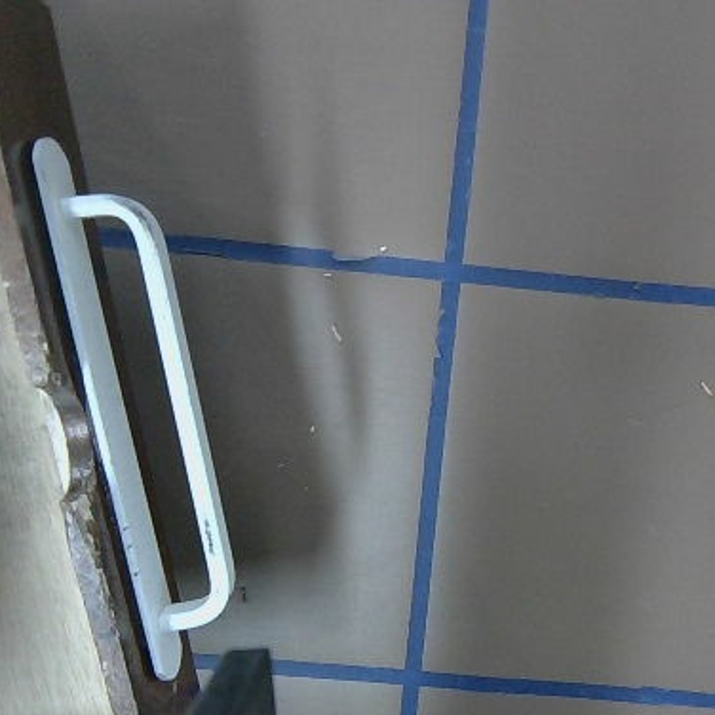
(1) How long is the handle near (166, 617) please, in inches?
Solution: about 6.7 in
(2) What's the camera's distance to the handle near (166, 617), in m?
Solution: about 0.351 m
